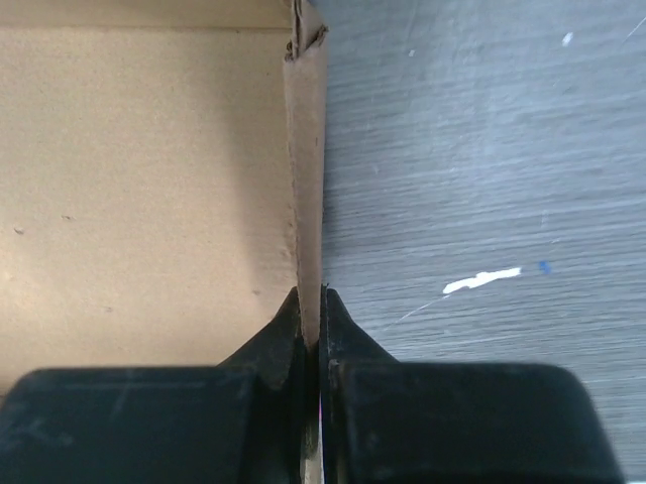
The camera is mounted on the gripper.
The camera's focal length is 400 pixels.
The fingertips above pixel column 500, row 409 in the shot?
Yes.
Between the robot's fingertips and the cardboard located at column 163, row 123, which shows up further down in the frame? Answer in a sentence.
In the frame, the robot's fingertips appear further down.
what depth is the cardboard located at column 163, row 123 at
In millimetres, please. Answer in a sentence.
Measured from the camera, the cardboard located at column 163, row 123 is 137 mm away.
